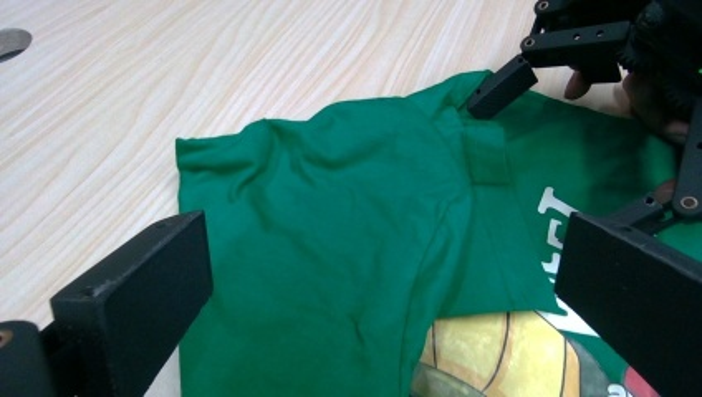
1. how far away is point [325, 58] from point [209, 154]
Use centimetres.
12.7
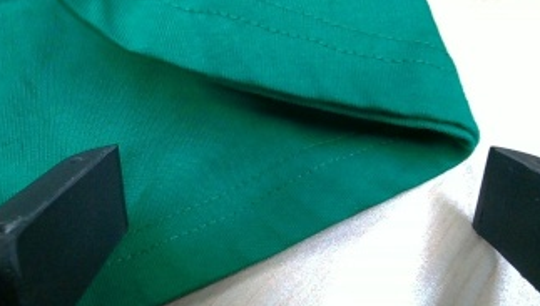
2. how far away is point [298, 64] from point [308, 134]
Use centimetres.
2.1
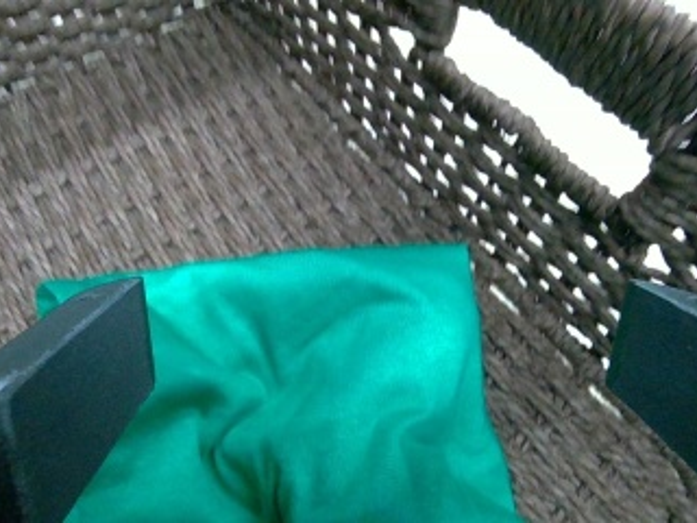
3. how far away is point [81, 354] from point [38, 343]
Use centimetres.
0.6
